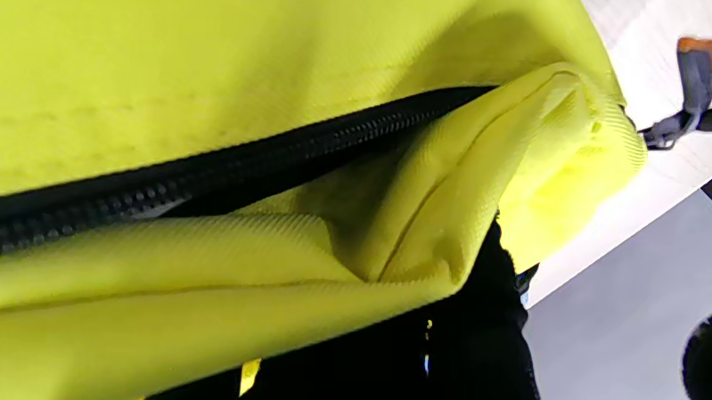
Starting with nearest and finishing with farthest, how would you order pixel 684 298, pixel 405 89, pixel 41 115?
pixel 41 115 → pixel 405 89 → pixel 684 298

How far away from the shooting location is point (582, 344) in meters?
0.997

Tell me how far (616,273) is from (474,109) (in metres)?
1.014

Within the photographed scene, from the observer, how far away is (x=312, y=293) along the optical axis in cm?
8.6

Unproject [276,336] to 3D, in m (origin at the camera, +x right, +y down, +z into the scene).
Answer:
(-0.012, 0.021, 0.081)

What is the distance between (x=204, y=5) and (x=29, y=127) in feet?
0.097

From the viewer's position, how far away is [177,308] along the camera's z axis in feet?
0.255

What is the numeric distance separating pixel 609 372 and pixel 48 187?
110.0 cm

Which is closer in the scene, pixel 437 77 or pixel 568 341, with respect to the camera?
pixel 437 77

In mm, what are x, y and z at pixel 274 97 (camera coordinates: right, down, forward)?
(-14, -18, 84)

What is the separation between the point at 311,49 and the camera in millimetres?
86

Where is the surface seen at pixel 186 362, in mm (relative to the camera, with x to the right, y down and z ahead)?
(-24, 23, 76)

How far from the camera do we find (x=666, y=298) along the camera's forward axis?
901mm

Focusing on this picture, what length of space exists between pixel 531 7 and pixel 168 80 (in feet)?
0.279

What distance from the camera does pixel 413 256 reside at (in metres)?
0.097

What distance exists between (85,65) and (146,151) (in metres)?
0.014

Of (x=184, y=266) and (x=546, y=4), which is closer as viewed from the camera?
(x=184, y=266)

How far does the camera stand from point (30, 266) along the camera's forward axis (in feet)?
0.243

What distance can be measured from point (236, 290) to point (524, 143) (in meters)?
0.065

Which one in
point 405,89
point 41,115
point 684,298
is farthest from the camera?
point 684,298

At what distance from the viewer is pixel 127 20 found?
7.1 centimetres

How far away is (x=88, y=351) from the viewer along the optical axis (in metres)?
0.073

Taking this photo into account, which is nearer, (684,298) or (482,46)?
(482,46)
